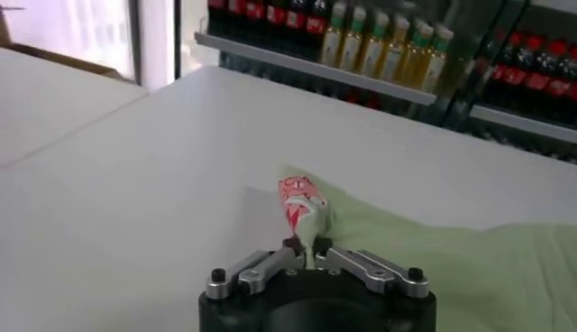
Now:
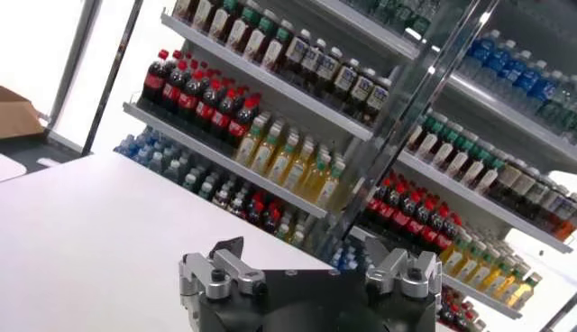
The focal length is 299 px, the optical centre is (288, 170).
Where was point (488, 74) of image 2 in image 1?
out of view
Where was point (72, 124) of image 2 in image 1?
[154, 79]
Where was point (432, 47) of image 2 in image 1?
out of view
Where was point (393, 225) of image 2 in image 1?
[526, 92]
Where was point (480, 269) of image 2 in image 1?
out of view
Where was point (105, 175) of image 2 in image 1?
[215, 87]
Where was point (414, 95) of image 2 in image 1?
out of view
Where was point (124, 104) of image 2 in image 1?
[196, 34]
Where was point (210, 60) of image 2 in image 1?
out of view
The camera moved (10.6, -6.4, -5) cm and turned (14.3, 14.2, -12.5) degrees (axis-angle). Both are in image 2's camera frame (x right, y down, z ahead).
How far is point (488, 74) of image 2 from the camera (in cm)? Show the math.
Same point in image 1: out of view, so can't triangulate
Depth by eye ~ 108.8 cm
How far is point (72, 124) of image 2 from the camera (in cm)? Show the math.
Same point in image 1: (154, 79)
Lens distortion: small
With the camera's turn undone = (154, 79) rotated by (-14.3, -14.2, 12.5) degrees = (82, 112)
Disparity in y = 112 - 124 = -12 px
Pixels from centre = 112 - 170 = -58 px
Depth = (focal length * move down - pixels from centre * move ahead) / disparity = (299 * (-6.4) - (-58) * (-5)) / (-12) = (-1913.6 - 290) / (-12) = -2203.6 / (-12) = 183.6 cm
